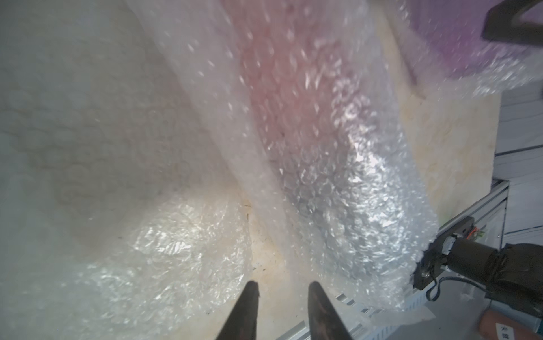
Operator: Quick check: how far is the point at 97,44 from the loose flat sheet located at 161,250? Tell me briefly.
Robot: Best guess: 13.6 centimeters.
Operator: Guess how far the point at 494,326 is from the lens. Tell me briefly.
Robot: Estimated at 49.4 centimeters.
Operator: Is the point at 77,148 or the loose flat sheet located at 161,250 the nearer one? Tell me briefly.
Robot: Looks like the point at 77,148.
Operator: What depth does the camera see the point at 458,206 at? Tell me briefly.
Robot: 38.7 centimeters.
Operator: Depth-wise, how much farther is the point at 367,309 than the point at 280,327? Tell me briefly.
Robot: Roughly 6.8 centimeters farther from the camera.
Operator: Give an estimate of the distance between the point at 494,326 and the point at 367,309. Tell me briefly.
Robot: Around 51.9 centimeters, point to point.
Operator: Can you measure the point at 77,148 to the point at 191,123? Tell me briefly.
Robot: Estimated: 6.9 centimeters.
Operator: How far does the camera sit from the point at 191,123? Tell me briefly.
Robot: I'd say 14.5 centimeters.
